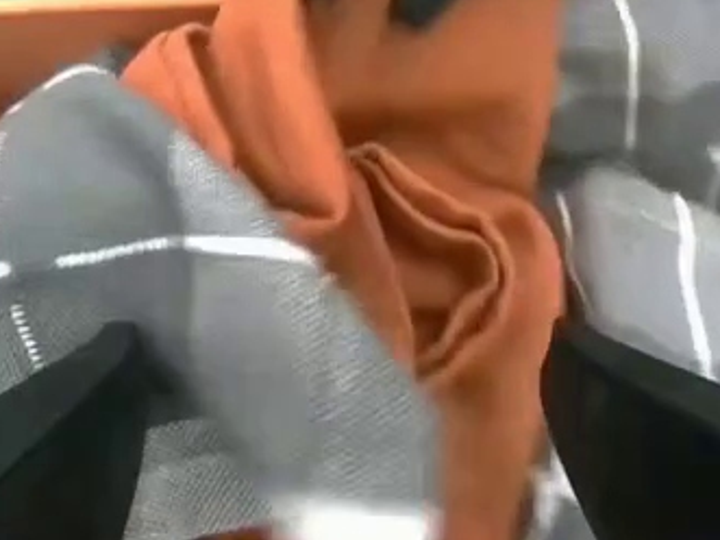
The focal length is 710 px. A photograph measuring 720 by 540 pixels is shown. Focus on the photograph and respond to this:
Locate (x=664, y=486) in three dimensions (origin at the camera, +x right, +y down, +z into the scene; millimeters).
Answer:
(33, 23, 82)

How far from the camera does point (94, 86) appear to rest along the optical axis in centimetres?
10.6

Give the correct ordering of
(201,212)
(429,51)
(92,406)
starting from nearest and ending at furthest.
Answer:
(92,406), (201,212), (429,51)

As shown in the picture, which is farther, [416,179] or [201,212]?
[416,179]

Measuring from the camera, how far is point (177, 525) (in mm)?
101

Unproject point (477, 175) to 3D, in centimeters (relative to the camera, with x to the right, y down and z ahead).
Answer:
(2.2, -1.9, 14.0)

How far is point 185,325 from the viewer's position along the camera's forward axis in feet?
0.325

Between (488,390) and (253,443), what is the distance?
50 millimetres

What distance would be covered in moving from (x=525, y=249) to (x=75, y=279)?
8.1cm

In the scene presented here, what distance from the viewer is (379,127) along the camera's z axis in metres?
0.134

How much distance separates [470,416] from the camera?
5.12 inches

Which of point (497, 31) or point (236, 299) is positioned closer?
point (236, 299)

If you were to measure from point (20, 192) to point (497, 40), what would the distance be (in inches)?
3.54

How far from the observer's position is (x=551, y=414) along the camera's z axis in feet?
0.348

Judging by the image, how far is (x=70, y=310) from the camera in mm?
102

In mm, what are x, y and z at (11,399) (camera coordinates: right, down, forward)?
(-38, 14, 74)

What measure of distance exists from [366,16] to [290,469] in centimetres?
7.6

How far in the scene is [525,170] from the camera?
14.2cm

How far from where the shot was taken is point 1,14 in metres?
0.119

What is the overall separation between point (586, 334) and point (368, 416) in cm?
3.3

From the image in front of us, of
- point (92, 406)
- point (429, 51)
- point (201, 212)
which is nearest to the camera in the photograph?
point (92, 406)

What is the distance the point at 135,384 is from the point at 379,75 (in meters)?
0.070

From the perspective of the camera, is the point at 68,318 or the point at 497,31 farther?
the point at 497,31
